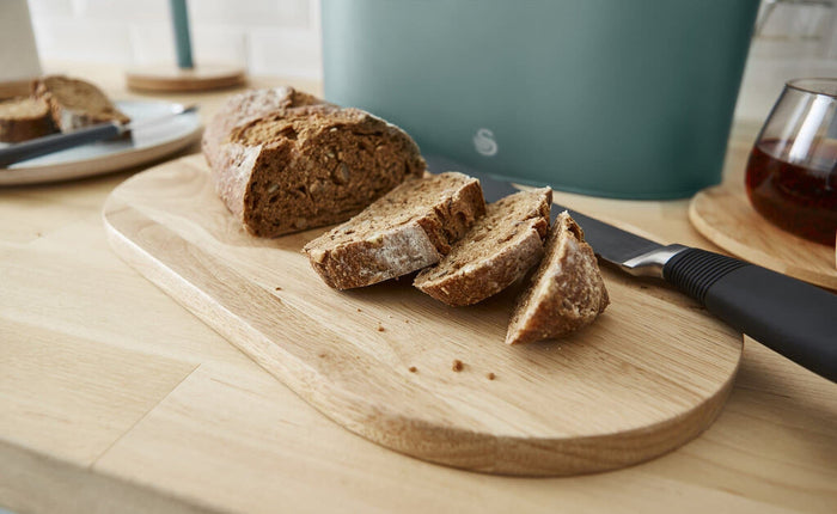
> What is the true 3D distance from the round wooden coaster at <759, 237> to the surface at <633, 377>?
16.8 cm.
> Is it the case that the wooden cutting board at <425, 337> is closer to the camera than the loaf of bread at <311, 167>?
Yes.
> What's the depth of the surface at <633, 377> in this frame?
30.6 cm.
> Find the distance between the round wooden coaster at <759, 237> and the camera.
42.2 cm.
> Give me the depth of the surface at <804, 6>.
55.6 cm.
